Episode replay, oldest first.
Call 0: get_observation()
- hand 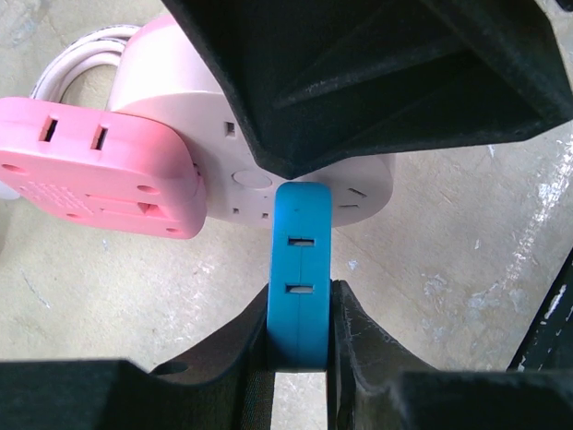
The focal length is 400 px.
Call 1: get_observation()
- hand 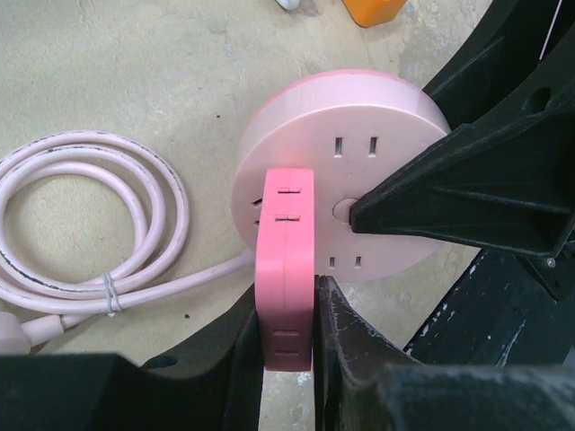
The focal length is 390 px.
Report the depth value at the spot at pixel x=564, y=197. 0.126 meters
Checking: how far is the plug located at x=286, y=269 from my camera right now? 0.104 meters
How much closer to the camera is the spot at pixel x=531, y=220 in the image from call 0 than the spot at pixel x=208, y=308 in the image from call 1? 0.035 meters
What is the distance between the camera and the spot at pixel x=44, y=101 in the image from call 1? 0.226 meters
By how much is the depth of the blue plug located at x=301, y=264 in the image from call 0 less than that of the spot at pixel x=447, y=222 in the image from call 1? 0.043 meters
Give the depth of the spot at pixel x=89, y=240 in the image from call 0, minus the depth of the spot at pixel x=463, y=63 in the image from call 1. 0.110 meters
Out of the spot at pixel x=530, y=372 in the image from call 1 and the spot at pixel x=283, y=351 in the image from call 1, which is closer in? the spot at pixel x=530, y=372 in the image from call 1
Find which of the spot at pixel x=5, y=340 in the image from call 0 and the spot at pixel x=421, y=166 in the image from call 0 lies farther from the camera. the spot at pixel x=5, y=340 in the image from call 0
